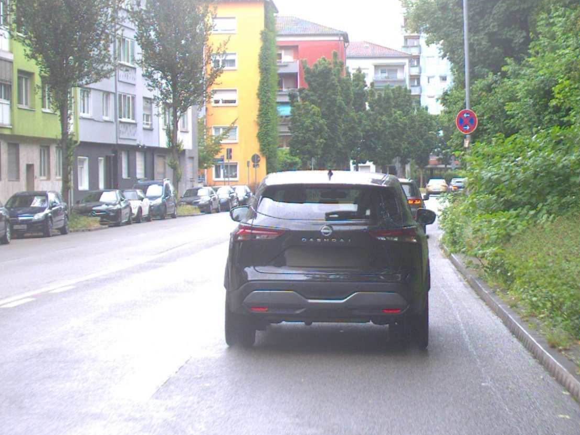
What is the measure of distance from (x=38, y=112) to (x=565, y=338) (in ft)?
190

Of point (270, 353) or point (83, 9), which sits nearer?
point (270, 353)

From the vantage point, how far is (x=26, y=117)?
232 ft

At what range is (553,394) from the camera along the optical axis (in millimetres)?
13186

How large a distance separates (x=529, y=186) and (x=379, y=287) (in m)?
10.5

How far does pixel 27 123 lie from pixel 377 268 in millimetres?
57007

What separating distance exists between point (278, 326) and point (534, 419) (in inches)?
146

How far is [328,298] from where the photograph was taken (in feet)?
49.0

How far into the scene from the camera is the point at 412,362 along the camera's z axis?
15.3 m

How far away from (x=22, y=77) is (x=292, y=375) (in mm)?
56543

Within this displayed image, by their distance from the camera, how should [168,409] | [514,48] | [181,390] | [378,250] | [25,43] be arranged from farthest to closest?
[25,43] → [514,48] → [378,250] → [181,390] → [168,409]

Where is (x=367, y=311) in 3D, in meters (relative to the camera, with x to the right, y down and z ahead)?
(0.64, 0.77, 14.89)

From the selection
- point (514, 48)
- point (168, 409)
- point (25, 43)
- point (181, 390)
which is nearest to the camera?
point (168, 409)

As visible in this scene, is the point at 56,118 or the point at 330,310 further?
the point at 56,118

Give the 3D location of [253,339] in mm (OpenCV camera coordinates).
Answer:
(-305, 1020, 15119)

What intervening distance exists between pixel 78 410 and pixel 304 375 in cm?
262

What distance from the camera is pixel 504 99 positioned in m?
52.9

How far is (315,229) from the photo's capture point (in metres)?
14.9

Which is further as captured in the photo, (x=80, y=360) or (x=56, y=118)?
(x=56, y=118)

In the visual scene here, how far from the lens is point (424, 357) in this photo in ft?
49.4

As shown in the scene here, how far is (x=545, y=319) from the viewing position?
1861cm

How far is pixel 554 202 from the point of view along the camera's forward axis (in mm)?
24602

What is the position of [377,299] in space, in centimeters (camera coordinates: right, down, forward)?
(73, 67, 1488)
